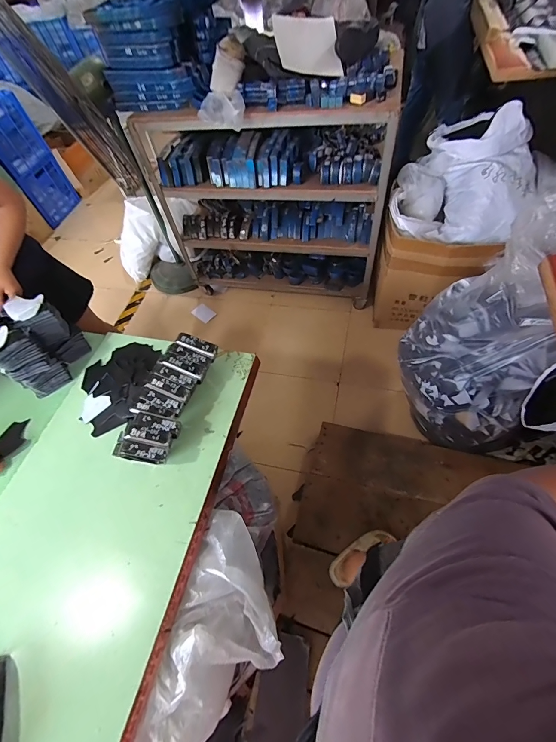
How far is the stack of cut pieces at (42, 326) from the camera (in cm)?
98.5
